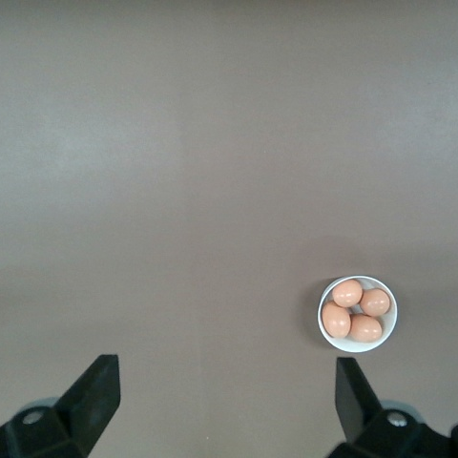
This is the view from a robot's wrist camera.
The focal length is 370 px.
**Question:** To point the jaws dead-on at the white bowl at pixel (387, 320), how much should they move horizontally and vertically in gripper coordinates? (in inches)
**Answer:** 8.4 to the right; 4.7 down

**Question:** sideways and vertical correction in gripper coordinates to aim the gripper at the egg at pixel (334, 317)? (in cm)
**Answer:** 13.2 to the right; 11.3 down

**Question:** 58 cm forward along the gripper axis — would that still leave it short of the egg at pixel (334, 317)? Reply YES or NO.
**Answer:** NO.

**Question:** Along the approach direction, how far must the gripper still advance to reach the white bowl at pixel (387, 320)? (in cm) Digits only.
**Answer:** 37.4

